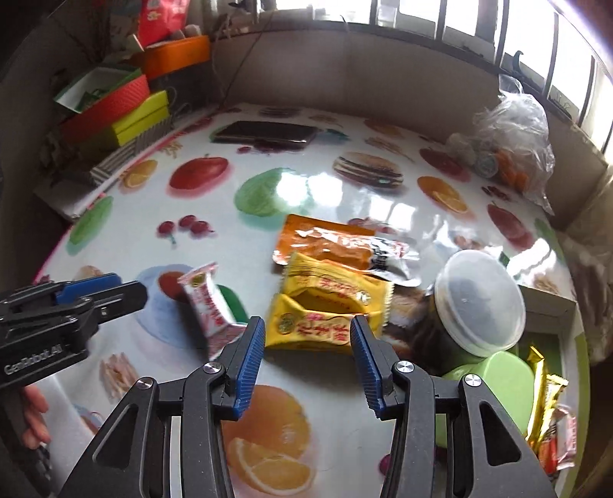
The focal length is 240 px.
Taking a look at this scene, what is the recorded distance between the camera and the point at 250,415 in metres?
0.121

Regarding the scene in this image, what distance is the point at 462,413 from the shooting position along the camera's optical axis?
5.3cm

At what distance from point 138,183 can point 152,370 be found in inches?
10.65

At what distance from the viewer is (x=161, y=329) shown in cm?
15.1

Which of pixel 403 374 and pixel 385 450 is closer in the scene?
pixel 403 374

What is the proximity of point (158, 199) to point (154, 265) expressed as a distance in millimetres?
106

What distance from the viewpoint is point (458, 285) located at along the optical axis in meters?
0.112

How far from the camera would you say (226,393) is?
6.7 centimetres

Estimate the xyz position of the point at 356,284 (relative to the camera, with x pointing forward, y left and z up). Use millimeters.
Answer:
(163, -36, -17)

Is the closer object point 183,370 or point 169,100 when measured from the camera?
point 183,370

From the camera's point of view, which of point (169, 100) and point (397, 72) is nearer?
point (397, 72)

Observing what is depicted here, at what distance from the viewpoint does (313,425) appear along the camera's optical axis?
4.69 inches

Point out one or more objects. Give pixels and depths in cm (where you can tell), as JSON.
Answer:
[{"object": "orange packet", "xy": [333, 241], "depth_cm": 19.7}, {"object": "green-edged box", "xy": [552, 421]}, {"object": "clear-lidded jar", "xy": [479, 307]}, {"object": "green lidded container", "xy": [498, 387]}, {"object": "red-and-white snack packet", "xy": [209, 307], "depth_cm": 14.6}]

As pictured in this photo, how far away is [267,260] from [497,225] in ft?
0.971

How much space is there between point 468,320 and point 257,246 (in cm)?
16.9

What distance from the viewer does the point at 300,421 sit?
121 millimetres

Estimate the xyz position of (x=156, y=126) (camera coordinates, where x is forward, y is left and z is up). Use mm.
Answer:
(361, 311, 281)

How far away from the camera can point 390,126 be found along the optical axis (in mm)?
398
